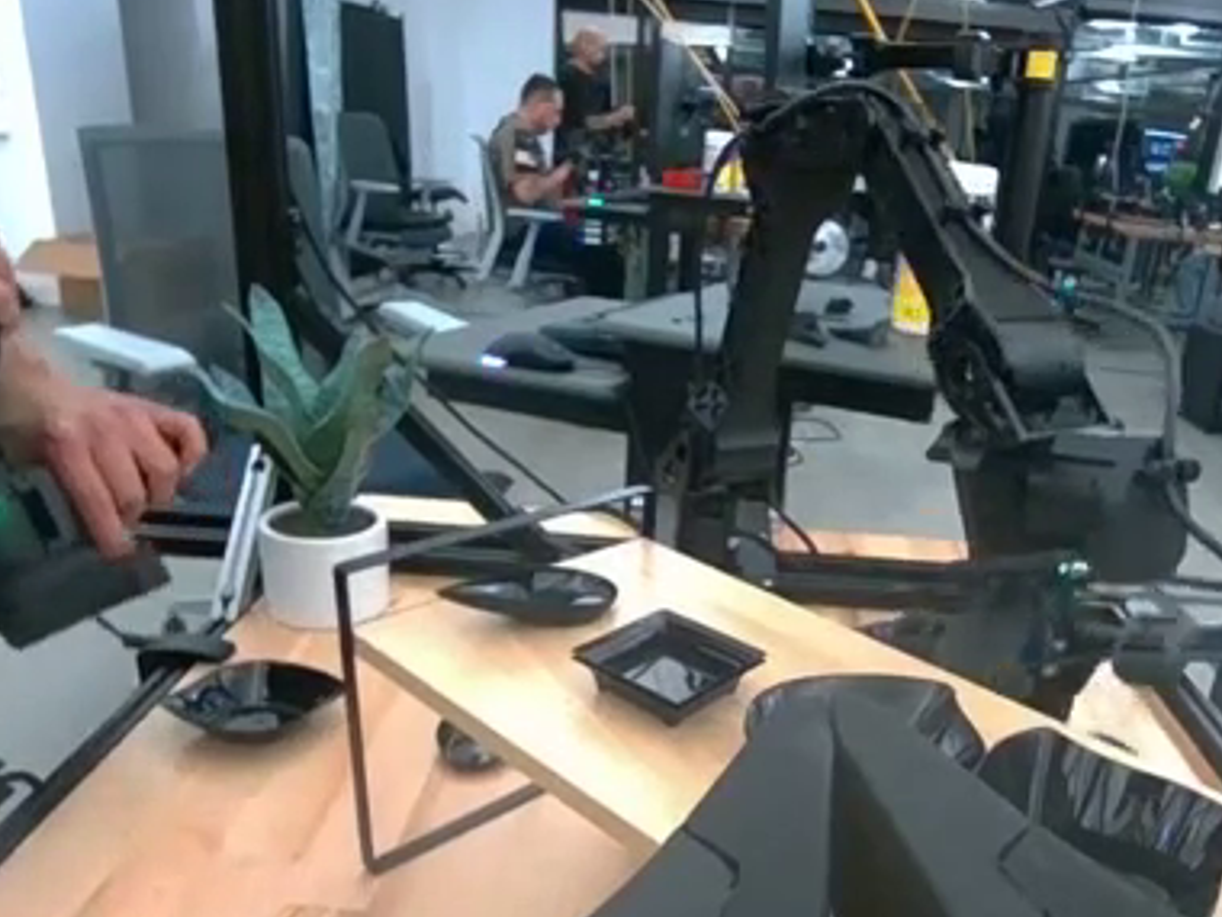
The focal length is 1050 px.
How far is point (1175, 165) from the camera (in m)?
4.81
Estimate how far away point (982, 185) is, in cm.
125.8
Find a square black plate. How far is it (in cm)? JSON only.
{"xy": [664, 661], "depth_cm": 46.0}
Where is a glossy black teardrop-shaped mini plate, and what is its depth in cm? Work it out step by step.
Location: (541, 596)
Edges: (445, 596), (615, 596)
Span in the image = 615 - 445 = 170 px
Physical span ~ 8.2 cm
Distance = focal length * physical span / span in the image = 1050 * 8.2 / 170 = 50.6 cm
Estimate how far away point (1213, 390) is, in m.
4.69
